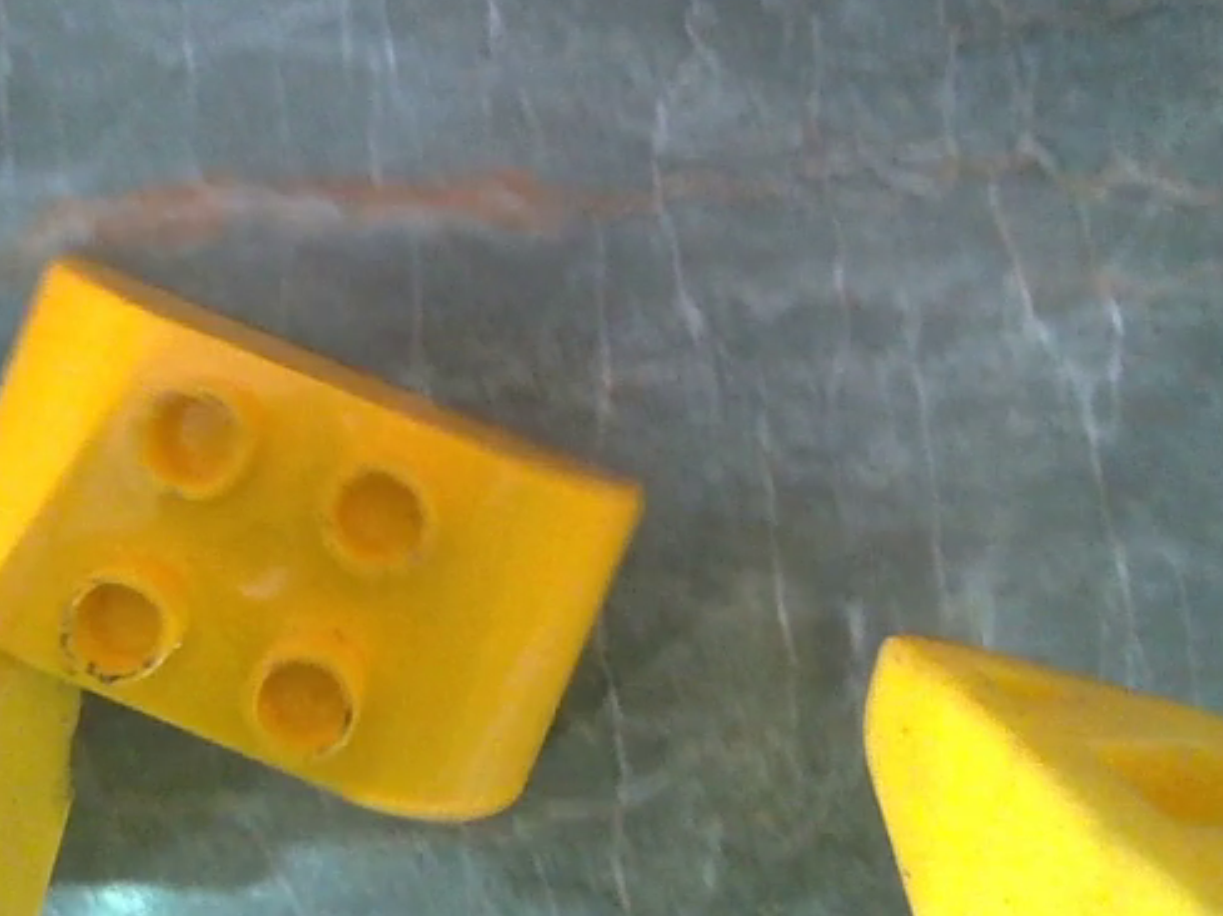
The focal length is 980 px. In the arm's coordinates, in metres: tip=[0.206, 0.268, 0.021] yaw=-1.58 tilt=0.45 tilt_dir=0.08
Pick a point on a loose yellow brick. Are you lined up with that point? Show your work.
Loose yellow brick: at (291, 579)
Spot straight below the gripper: (476, 685)
Error right in the picture ~ -0.015 m
Error up in the picture ~ 0.013 m
Picture right, in the arm's axes = (cos(yaw), sin(yaw)) = (cos(-1.58), sin(-1.58)) = (-0.009, -1.000)
Picture up, in the arm's axes = (-sin(yaw), cos(yaw)) = (1.000, -0.009)
Move = error right * picture right + error up * picture up = -0.015 * (-0.009, -1.000) + 0.013 * (1.000, -0.009) = (0.013, 0.015) m
Target = tip + move = (0.206, 0.268) + (0.013, 0.015) = (0.219, 0.283) m
Distance to move = sqrt(0.013**2 + 0.015**2) = 0.01985 m
Lined up (within 0.02 m)? 0.01985 < 0.02, so yes
